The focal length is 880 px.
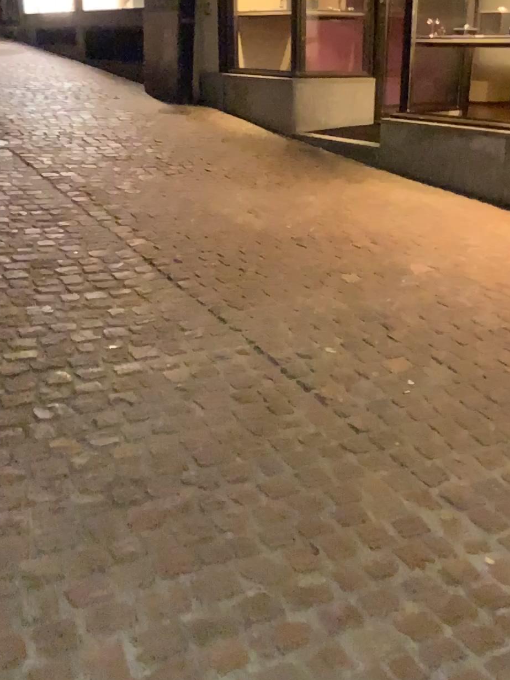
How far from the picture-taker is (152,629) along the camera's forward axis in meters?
1.83

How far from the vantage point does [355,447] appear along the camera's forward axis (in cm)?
258

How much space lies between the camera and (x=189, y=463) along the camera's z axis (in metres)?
2.44

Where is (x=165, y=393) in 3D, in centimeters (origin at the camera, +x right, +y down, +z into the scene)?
(-29, 17, 283)

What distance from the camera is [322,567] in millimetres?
2043

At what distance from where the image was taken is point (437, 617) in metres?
1.89

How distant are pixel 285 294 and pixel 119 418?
51.2 inches

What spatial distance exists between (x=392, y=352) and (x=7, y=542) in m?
1.65

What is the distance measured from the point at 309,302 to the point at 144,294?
688 mm

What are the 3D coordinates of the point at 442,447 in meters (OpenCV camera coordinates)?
(0.56, 0.32, 2.59)

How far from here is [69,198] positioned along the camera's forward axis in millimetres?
4936

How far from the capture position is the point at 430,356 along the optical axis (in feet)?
10.5

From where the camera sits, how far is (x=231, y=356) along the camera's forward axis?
3.14m

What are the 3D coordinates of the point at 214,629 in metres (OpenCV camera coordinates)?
(-0.08, 0.61, 1.84)

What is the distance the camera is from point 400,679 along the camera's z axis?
5.64 ft
